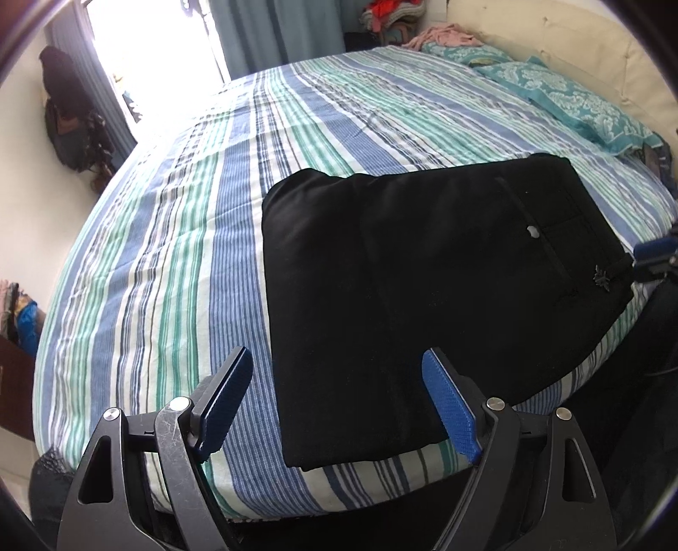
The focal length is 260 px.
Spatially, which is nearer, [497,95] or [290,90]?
[497,95]

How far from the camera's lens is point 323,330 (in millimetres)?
163

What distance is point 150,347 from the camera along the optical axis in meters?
0.207

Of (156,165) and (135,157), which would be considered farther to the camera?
(135,157)

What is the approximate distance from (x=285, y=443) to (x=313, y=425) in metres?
0.020

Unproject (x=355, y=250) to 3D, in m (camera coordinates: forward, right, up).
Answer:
(0.195, 0.015, 0.023)

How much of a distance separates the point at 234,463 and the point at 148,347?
0.485ft

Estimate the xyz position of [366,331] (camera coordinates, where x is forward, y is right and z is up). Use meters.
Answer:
(0.160, 0.019, -0.031)

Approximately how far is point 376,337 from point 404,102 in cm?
63.0

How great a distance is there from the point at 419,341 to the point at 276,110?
0.672 metres

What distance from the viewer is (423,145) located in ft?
1.226

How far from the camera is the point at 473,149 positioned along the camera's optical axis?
36.0 centimetres

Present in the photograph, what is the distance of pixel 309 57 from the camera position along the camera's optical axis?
5.136 ft

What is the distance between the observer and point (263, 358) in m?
0.186

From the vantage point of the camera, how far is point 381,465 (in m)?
0.134

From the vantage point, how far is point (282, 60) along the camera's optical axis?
157.0 cm

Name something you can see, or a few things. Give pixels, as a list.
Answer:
- pale button (531, 232)
- curtain (279, 30)

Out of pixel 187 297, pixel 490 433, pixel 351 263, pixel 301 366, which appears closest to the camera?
pixel 490 433
